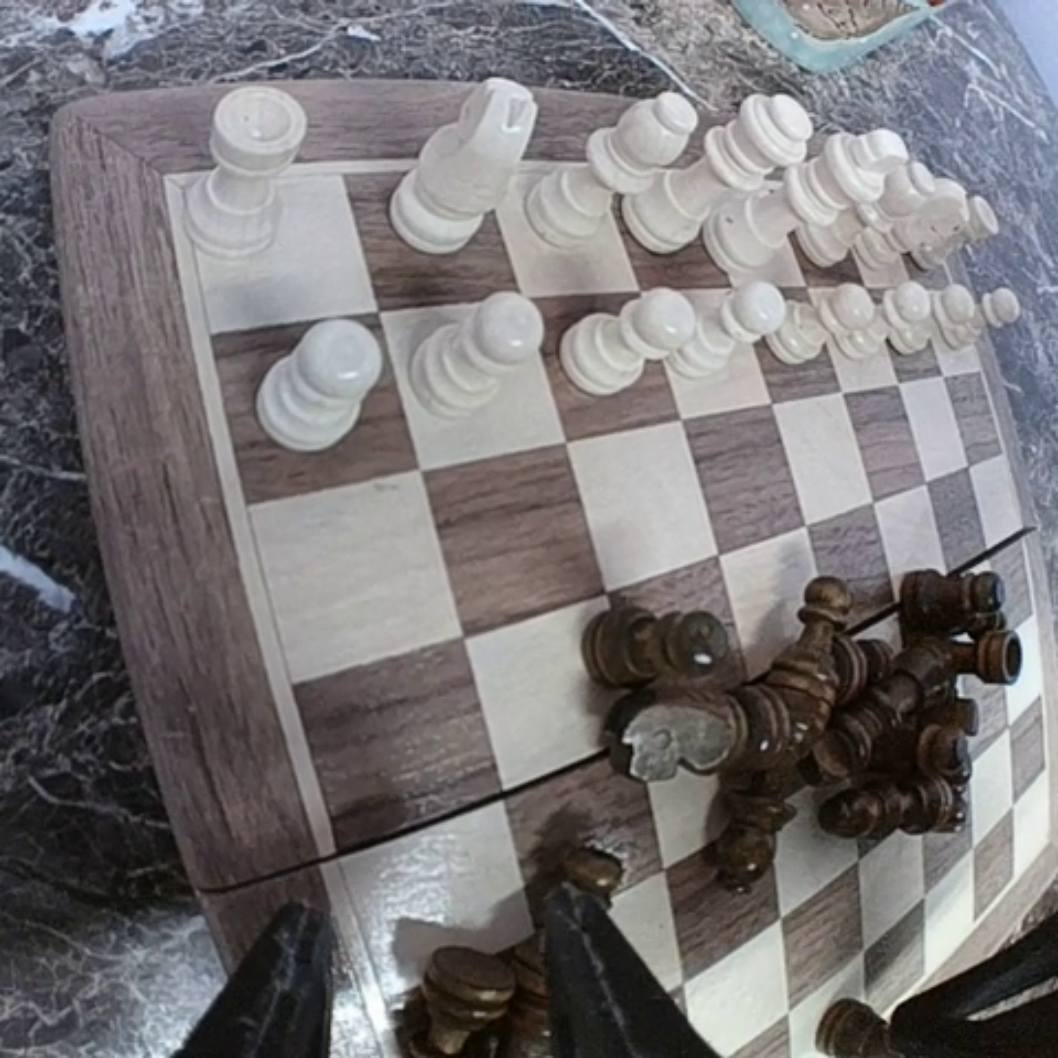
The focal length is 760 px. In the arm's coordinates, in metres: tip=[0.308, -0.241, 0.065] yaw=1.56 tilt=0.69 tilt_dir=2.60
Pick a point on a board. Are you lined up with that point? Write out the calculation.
Board: pixel (355, 618)
Spot straight below the gripper: (377, 881)
Offset right in the picture ≈ -0.002 m
Offset up in the picture ≈ 0.044 m
Picture right, in the arm's axes = (cos(yaw), sin(yaw)) = (cos(1.56), sin(1.56)) = (0.011, 1.000)
Picture up, in the arm's axes = (-sin(yaw), cos(yaw)) = (-1.000, 0.011)
Move = offset right × picture right + offset up × picture up = -0.002 × (0.011, 1.000) + 0.044 × (-1.000, 0.011) = (-0.044, -0.002) m
Goal = tip + move = (0.308, -0.241) + (-0.044, -0.002) = (0.264, -0.243) m
Distance to move = √((-0.044)² + (-0.002)²) = 0.044 m
Lined up (within 0.02 m)? 0.044 ≥ 0.02, so no
